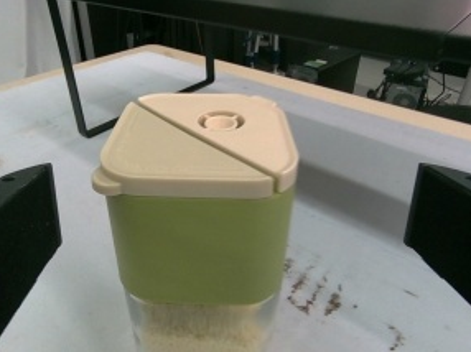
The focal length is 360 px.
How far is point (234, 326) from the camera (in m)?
0.129
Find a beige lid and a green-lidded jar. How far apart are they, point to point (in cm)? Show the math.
Beige lid: pixel (198, 145), depth ≈ 11.0 cm
Green-lidded jar: pixel (195, 175), depth ≈ 9.7 cm
Gap in the image plane ≈ 0.8 cm
Depth gap = 11.0 - 9.7 = 1.3 cm
Straight-line distance = √(gap in the image plane² + depth gap²) = √(0.8² + 1.3²) = 1.5 cm
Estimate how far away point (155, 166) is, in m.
0.101
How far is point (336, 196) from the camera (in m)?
0.285
